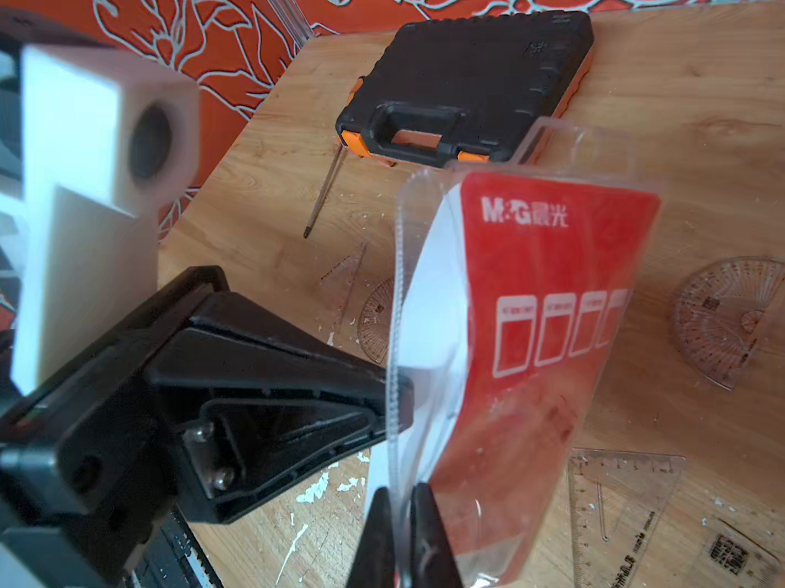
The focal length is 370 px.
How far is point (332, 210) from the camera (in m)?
0.509
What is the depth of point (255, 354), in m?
0.128
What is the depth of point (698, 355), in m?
0.263
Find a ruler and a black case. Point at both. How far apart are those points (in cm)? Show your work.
Ruler: at (622, 485), depth ≈ 25.1 cm
Black case: at (465, 80), depth ≈ 41.4 cm
Gap in the image plane ≈ 35.2 cm
Depth gap = 41.4 − 25.1 = 16.3 cm
Straight-line distance = √(gap in the image plane² + depth gap²) = √(35.2² + 16.3²) = 38.8 cm
